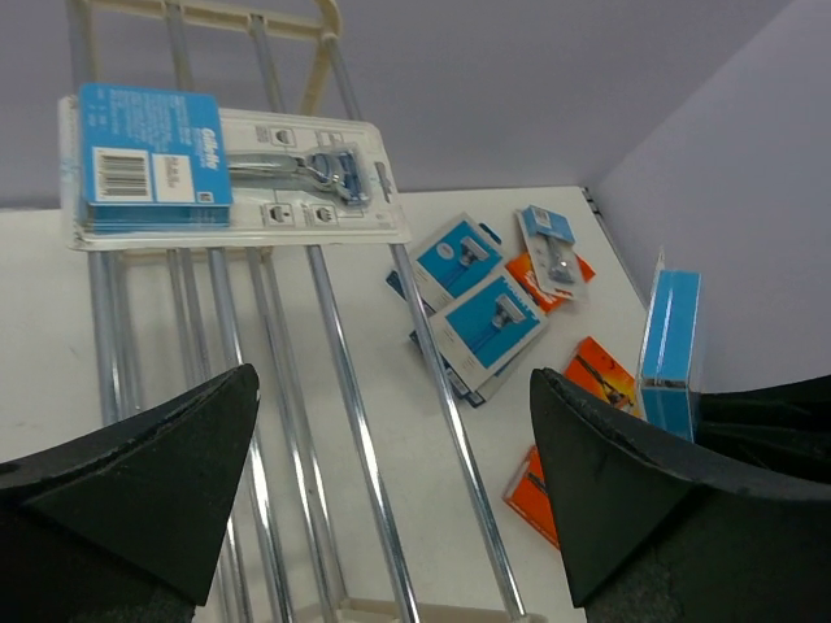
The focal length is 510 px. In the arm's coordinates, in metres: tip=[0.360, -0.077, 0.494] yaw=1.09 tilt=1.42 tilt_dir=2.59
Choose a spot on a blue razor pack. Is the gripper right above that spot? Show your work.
Blue razor pack: at (673, 349)
Spot straight below the gripper: (231, 540)
Error right in the picture ≈ 0.168 m
Error up in the picture ≈ 0.060 m
Picture right, in the arm's axes = (cos(yaw), sin(yaw)) = (cos(1.09), sin(1.09)) = (0.462, 0.887)
Picture up, in the arm's axes = (-sin(yaw), cos(yaw)) = (-0.887, 0.462)
Move = error right · picture right + error up · picture up = 0.168 · (0.462, 0.887) + 0.060 · (-0.887, 0.462) = (0.024, 0.177) m
New position = tip + move = (0.360, -0.077) + (0.024, 0.177) = (0.384, 0.100) m
Distance to move = √(0.024² + 0.177²) = 0.179 m
Lined up (within 0.02 m)? 0.179 ≥ 0.02, so no
